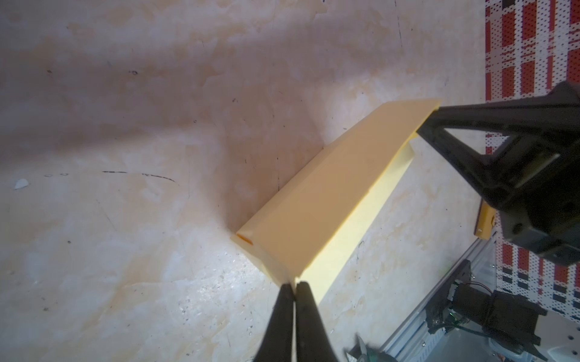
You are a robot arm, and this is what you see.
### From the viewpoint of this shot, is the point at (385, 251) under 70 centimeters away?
yes

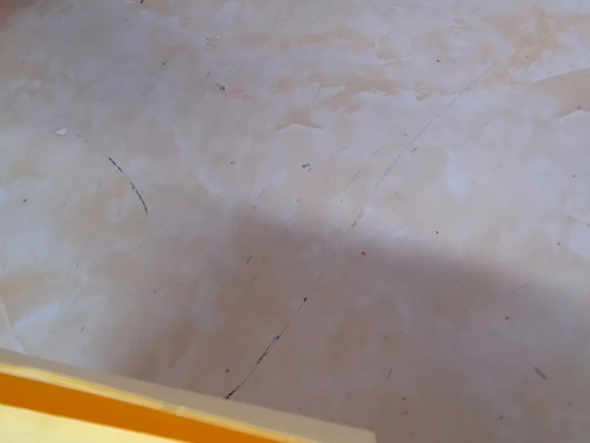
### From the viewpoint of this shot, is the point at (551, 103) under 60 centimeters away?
yes

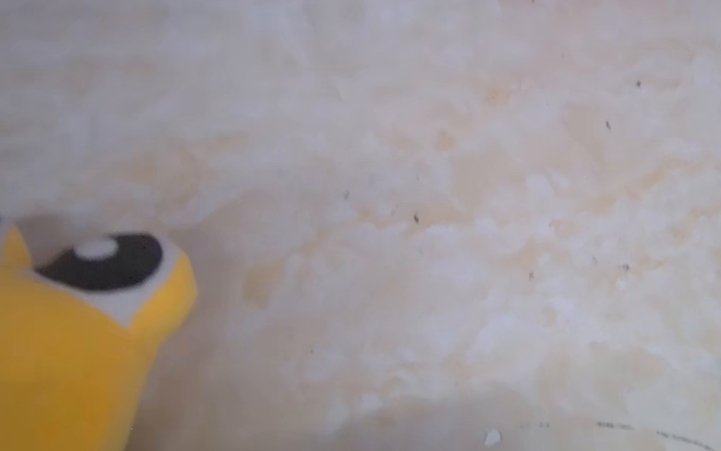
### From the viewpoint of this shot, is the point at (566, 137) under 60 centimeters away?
yes

